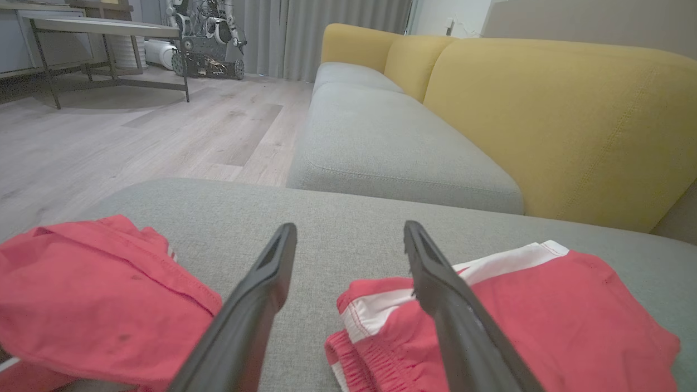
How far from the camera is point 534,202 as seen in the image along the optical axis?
2.200 ft

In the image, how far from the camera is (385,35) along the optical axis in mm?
2532

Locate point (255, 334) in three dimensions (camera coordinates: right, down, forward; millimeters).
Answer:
(-23, 35, 66)

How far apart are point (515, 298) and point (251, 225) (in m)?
0.274

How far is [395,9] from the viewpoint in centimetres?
317.7

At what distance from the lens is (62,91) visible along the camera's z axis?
174.0 cm

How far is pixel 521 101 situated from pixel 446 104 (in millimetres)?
498

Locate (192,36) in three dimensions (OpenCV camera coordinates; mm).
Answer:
(-1547, -1588, 2696)

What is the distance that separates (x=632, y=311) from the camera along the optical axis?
8.61 inches

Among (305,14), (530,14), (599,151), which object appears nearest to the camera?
(599,151)

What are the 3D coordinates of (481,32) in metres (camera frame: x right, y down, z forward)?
(0.783, -0.962, 1.602)

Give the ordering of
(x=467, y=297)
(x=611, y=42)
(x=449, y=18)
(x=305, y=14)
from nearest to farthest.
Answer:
(x=467, y=297)
(x=611, y=42)
(x=449, y=18)
(x=305, y=14)

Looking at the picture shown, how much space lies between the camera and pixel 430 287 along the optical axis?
0.078m

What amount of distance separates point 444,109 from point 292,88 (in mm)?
2201

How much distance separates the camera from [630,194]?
1.851ft

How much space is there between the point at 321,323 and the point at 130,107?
6.829ft

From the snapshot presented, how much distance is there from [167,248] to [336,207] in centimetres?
20.4

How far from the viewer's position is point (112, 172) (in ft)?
3.359

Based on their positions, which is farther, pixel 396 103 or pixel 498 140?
pixel 396 103

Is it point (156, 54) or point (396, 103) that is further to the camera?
point (156, 54)

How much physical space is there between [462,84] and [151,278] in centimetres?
122.9

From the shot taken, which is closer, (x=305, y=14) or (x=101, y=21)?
(x=101, y=21)

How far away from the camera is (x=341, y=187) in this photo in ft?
1.875
